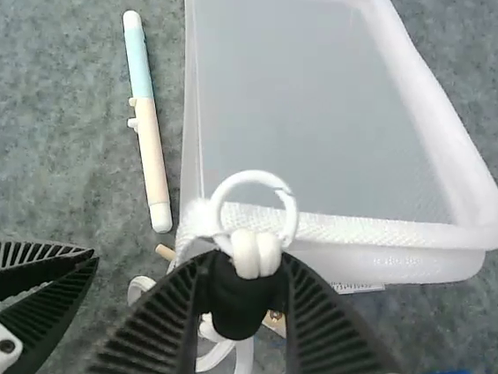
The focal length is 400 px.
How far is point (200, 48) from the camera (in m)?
0.288
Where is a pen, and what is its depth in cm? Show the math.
Position in the image: (145, 118)
Edge pixels: (128, 124), (157, 120)
Size in pixels = √((157 − 128)² + (124 − 120)²) = 29 px
Actual size ≈ 2.0 cm
Distance = focal length × actual size ÷ size in pixels = 400 × 2.0 ÷ 29 = 27.6 cm
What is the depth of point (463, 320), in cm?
25.2
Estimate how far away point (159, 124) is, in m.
0.278
